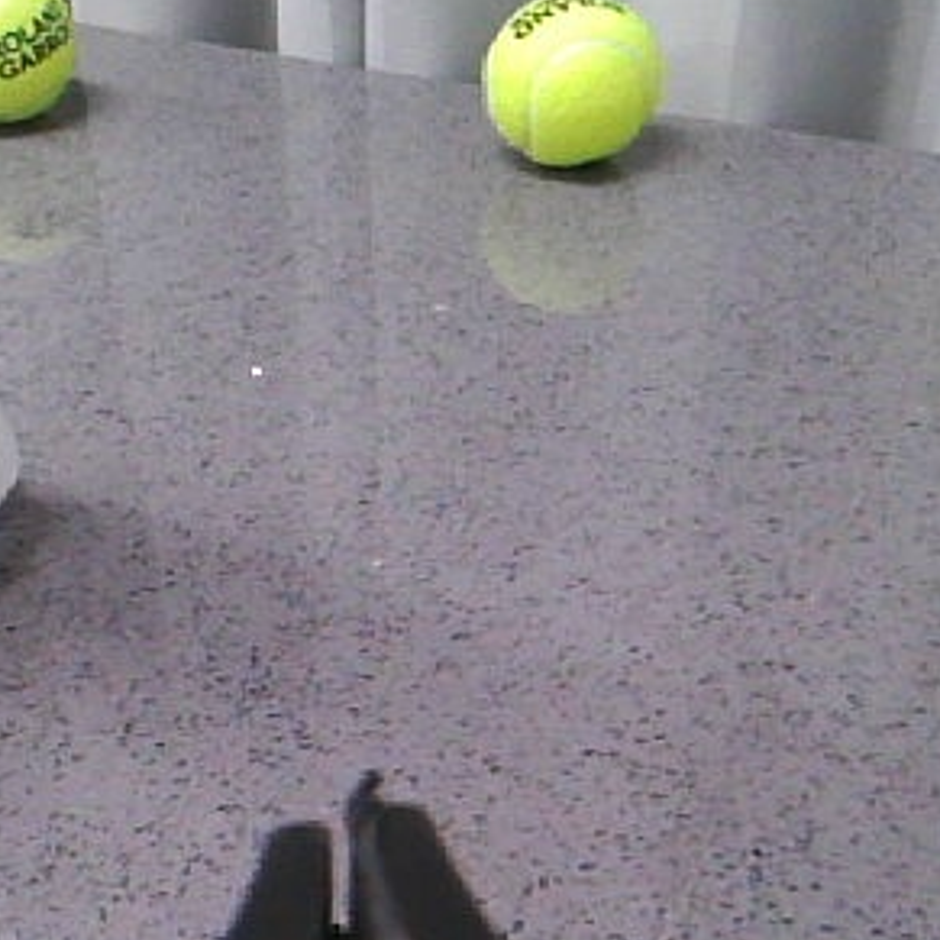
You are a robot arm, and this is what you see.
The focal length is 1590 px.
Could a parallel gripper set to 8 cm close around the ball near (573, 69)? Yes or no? Yes
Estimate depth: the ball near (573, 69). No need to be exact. 24 in
